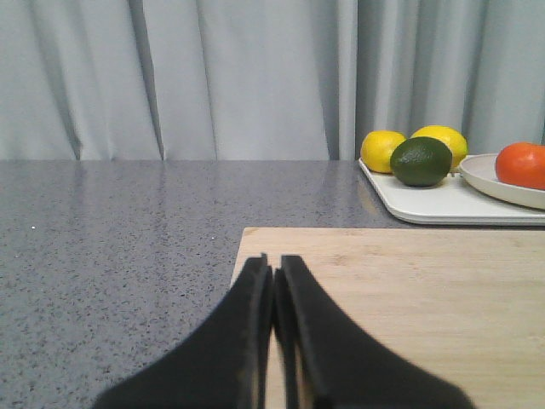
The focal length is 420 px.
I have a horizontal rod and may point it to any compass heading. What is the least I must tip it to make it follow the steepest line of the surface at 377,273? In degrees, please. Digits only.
1
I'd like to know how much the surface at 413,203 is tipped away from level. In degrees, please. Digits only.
0
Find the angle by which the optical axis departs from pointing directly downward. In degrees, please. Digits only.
70
